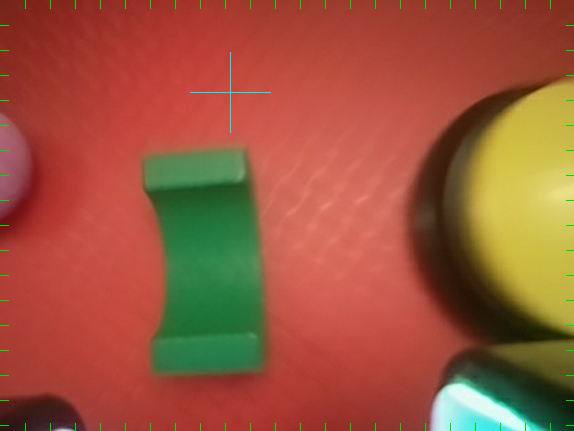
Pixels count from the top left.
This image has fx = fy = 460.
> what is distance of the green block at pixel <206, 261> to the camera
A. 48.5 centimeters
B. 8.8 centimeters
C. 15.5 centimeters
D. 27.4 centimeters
C
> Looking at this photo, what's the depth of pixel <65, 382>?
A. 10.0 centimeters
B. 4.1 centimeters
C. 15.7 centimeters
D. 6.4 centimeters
C
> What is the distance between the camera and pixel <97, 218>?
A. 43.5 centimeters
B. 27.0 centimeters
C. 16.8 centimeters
C
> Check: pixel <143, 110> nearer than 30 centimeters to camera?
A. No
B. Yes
B
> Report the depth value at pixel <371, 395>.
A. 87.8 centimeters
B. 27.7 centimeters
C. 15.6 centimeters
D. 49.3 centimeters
C
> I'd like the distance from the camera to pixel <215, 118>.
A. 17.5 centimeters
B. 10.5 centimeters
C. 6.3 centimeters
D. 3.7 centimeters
A
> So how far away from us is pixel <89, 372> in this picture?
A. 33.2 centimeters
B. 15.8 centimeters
B
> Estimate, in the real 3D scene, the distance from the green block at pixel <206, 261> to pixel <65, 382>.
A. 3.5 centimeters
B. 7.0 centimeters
B
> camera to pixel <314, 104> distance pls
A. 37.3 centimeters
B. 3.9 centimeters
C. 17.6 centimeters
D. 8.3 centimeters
C
